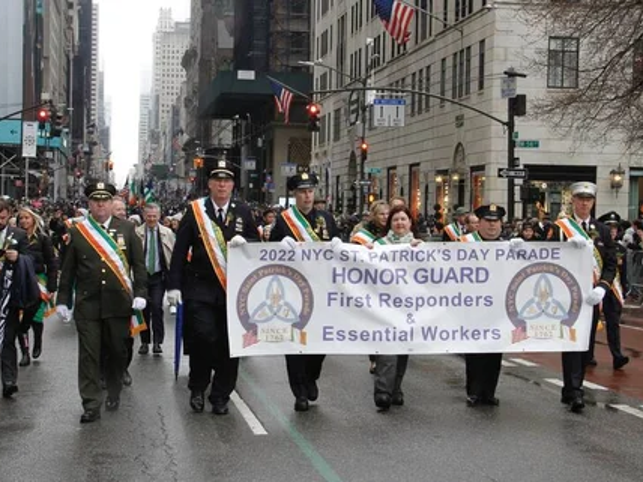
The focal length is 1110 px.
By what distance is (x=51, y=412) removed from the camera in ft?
32.2

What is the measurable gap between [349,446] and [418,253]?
231 cm

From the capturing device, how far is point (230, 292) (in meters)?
9.67

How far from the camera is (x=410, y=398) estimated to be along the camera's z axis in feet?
35.0

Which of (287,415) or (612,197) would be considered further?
(612,197)

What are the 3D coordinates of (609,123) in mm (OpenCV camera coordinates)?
(6253, -2547, 24082)

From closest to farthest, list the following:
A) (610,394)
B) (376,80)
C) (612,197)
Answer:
(610,394) < (612,197) < (376,80)

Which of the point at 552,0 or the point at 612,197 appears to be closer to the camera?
the point at 552,0

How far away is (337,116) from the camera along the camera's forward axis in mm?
73931

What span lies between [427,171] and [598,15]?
3165 cm

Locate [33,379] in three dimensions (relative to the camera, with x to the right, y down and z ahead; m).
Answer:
(-3.06, 1.47, 11.85)

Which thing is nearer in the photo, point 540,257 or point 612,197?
point 540,257

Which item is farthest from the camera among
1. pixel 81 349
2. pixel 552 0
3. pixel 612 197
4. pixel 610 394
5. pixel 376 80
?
pixel 376 80

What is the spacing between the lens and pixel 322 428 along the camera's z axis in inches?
356

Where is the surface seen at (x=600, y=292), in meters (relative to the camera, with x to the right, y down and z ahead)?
(2.51, 0.46, 9.98)

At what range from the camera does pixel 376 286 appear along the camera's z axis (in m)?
10.0

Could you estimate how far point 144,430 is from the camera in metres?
8.97

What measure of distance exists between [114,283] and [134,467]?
223 cm

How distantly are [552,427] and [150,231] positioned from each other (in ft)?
21.3

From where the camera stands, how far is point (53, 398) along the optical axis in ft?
34.6

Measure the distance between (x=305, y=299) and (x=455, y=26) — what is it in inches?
1499

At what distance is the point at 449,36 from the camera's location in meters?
49.3

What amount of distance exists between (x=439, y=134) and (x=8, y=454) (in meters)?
44.1
